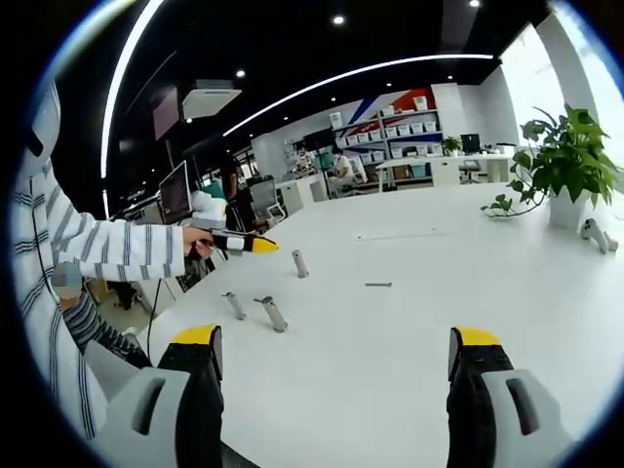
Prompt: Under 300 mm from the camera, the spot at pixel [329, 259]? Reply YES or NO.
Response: NO

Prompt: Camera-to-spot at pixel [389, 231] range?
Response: 597 mm

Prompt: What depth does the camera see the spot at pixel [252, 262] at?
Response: 640 mm

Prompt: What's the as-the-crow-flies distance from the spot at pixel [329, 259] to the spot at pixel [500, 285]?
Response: 405 mm

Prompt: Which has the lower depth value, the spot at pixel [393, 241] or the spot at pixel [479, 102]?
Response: the spot at pixel [393, 241]

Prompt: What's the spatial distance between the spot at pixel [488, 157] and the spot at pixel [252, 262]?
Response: 3121 mm

